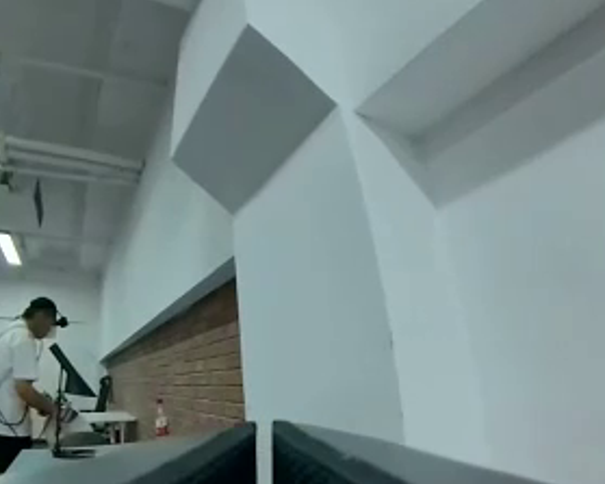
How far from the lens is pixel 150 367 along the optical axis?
2015 millimetres

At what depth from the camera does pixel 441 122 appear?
0.565 meters

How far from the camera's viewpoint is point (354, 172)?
1.515ft

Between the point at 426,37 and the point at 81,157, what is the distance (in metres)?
2.666

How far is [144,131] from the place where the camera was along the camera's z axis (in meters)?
2.444

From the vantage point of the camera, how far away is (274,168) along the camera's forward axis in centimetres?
64.2

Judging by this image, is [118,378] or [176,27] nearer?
[176,27]

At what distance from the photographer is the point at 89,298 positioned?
4643mm

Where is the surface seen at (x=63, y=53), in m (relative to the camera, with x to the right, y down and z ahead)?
(-1.504, -1.270, 1.649)

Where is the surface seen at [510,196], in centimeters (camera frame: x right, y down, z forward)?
(31.3, -7.1, 45.8)

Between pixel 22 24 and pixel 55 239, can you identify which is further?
pixel 55 239

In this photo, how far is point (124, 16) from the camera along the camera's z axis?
157.3 centimetres

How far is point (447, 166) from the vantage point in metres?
0.549

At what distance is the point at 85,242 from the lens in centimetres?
384.9

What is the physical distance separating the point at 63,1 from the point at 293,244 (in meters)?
2.095

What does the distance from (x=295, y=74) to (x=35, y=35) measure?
2154mm

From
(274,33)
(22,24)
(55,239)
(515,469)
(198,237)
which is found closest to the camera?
(515,469)

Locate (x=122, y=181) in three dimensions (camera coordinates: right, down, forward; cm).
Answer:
(-152.1, -54.1, 252.3)

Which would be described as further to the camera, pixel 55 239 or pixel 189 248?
pixel 55 239

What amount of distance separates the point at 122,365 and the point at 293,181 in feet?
11.053

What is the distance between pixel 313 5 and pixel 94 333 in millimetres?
5506

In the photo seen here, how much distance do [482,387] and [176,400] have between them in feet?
5.077

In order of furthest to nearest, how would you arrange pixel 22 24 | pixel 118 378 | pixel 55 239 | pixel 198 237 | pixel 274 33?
1. pixel 55 239
2. pixel 118 378
3. pixel 22 24
4. pixel 198 237
5. pixel 274 33
